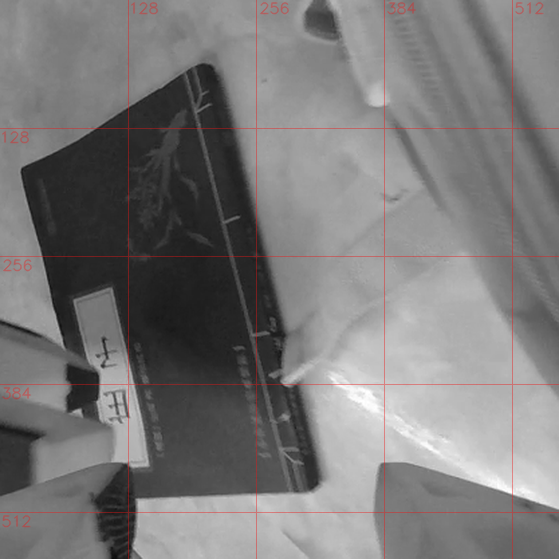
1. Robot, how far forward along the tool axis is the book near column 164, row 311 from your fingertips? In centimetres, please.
The along-axis distance from the fingertips to the book near column 164, row 311 works out to 15 cm.
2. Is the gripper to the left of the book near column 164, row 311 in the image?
No.
